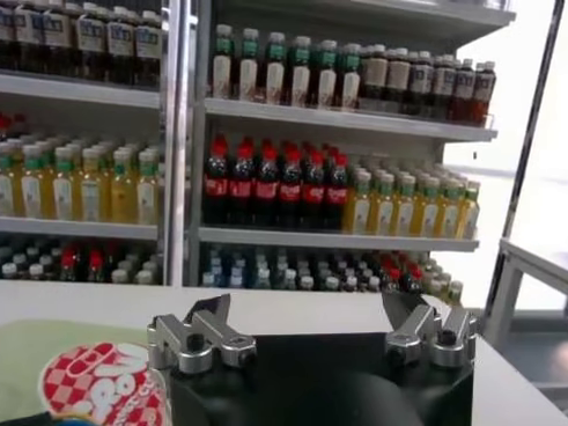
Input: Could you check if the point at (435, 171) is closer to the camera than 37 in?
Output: no
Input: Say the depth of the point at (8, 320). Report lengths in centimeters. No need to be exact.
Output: 46 cm
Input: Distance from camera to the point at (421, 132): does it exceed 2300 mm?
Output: no
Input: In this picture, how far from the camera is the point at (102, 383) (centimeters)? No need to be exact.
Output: 32 cm
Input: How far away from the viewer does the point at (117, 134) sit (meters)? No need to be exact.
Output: 1.34 m
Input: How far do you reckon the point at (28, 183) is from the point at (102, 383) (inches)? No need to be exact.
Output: 36 in
